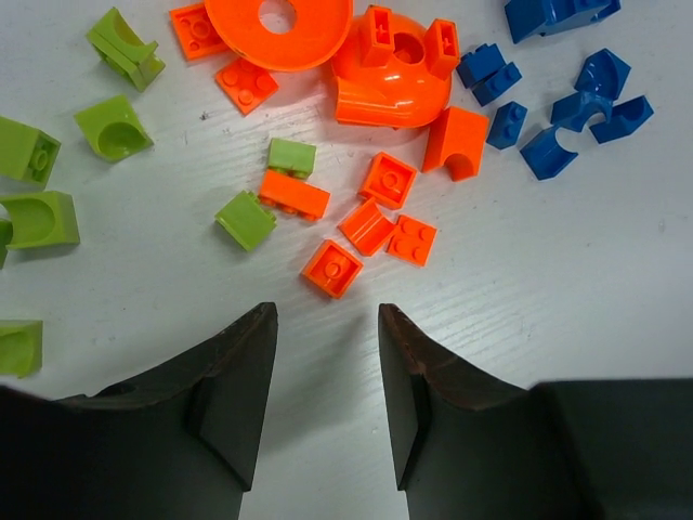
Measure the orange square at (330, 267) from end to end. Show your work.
Physical size ~ 1.7 cm
Opposite edges: (314, 255), (351, 283)
Apparent size = sqrt((351 - 314)**2 + (283 - 255)**2) = 46 px
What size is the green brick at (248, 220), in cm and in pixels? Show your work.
Physical size ~ 1.6 cm
Opposite edges: (230, 202), (265, 237)
Apparent size = sqrt((265 - 230)**2 + (237 - 202)**2) = 49 px
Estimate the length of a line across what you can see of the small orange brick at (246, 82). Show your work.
Physical size ~ 1.6 cm
Opposite edges: (230, 63), (262, 101)
Apparent size = sqrt((262 - 230)**2 + (101 - 63)**2) = 50 px
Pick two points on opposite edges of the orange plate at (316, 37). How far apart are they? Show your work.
Physical size ~ 4.0 cm
Opposite edges: (220, 35), (345, 35)
Apparent size = 345 - 220 = 125 px
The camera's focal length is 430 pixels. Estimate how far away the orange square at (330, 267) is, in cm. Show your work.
Depth = focal length * physical size / apparent size = 430 * 1.7 / 46 = 15.9 cm
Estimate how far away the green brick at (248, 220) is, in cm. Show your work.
Depth = focal length * physical size / apparent size = 430 * 1.6 / 49 = 14.0 cm
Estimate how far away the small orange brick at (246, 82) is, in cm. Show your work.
Depth = focal length * physical size / apparent size = 430 * 1.6 / 50 = 13.8 cm
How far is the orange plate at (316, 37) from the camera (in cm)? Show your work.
Depth = focal length * physical size / apparent size = 430 * 4.0 / 125 = 13.8 cm
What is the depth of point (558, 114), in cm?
17.8
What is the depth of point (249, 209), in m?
0.14
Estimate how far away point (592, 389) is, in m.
0.03
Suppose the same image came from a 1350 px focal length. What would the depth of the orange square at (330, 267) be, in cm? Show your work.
Depth = focal length * physical size / apparent size = 1350 * 1.7 / 46 = 49.9 cm
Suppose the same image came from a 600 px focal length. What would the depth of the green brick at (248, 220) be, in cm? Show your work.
Depth = focal length * physical size / apparent size = 600 * 1.6 / 49 = 19.6 cm
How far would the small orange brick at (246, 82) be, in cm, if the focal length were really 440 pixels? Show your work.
Depth = focal length * physical size / apparent size = 440 * 1.6 / 50 = 14.1 cm
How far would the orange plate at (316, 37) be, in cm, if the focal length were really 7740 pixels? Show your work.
Depth = focal length * physical size / apparent size = 7740 * 4.0 / 125 = 247.7 cm
